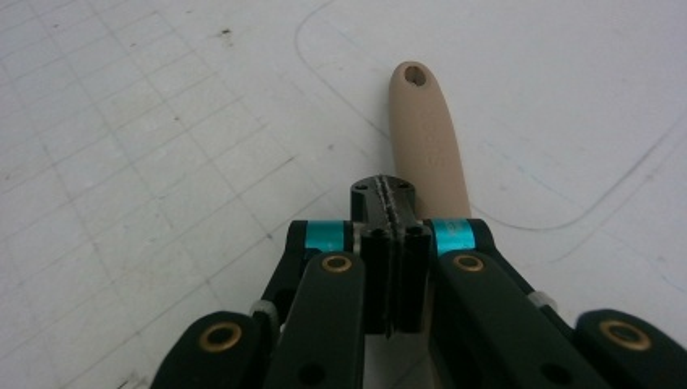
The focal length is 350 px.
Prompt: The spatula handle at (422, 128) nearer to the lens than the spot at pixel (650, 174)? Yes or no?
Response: yes

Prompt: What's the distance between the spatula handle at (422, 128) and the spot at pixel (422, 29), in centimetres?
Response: 8.3cm

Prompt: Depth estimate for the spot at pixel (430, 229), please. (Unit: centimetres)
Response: 7.7cm, roughly.

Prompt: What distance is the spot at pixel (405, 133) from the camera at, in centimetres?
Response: Its depth is about 10.1cm.

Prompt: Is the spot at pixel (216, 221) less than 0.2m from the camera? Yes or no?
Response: yes

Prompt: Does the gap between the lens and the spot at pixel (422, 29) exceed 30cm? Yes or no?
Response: no

